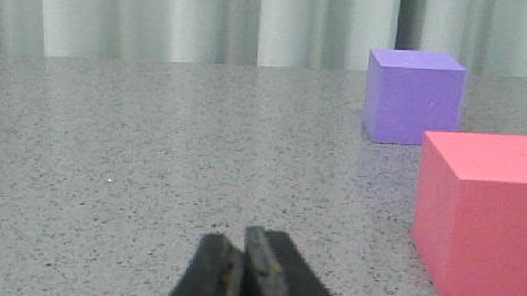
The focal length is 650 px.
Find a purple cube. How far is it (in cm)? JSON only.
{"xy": [415, 87], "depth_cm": 47.3}
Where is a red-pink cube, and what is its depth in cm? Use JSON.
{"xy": [506, 204], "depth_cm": 27.9}
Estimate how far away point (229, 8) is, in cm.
72.5
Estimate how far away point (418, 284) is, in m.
0.307
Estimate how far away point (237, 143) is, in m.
0.474
